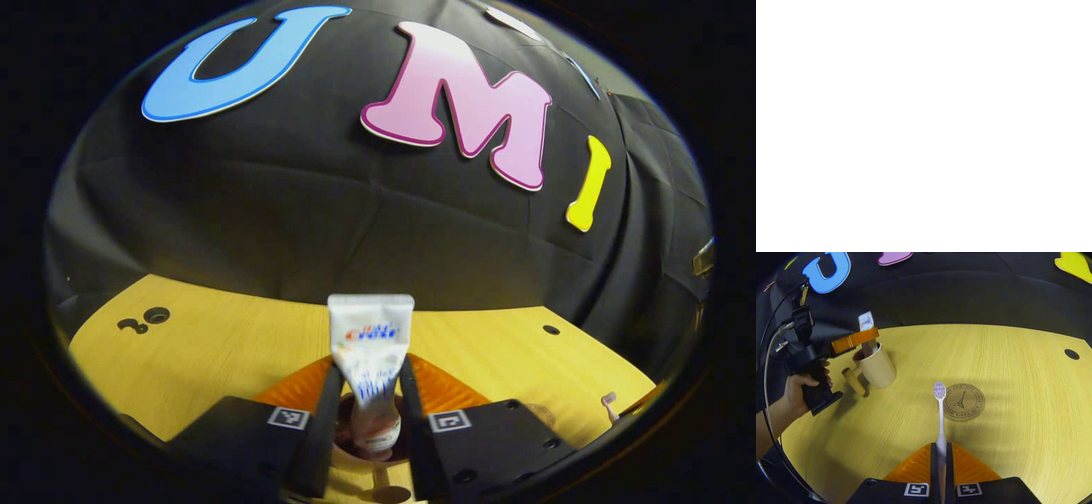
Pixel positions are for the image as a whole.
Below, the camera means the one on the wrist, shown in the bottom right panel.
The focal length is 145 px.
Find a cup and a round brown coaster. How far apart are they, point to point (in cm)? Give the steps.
Cup: pixel (881, 369), depth ≈ 31.0 cm
Round brown coaster: pixel (964, 402), depth ≈ 26.7 cm
Gap in the image plane ≈ 19.3 cm
Depth gap = 31.0 - 26.7 = 4.3 cm
Straight-line distance = √(gap in the image plane² + depth gap²) = √(19.3² + 4.3²) = 19.8 cm
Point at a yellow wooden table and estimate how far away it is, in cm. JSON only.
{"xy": [1030, 419], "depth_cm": 20.9}
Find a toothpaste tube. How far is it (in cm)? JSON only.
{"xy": [866, 321], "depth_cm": 27.2}
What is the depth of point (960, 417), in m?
0.247
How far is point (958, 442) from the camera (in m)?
0.214
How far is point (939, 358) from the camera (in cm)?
38.0
